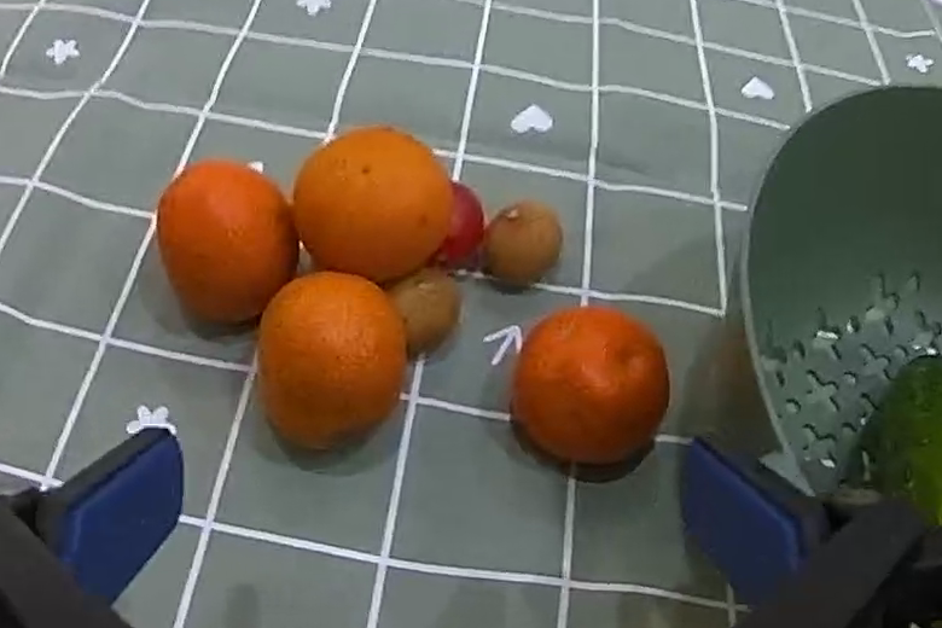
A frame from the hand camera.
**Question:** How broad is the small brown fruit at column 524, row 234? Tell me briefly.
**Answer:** It's about 2.4cm across.

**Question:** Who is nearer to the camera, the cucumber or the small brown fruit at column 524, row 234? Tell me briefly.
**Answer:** The cucumber is nearer the lens.

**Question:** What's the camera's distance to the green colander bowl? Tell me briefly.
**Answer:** It's roughly 26.8cm from the lens.

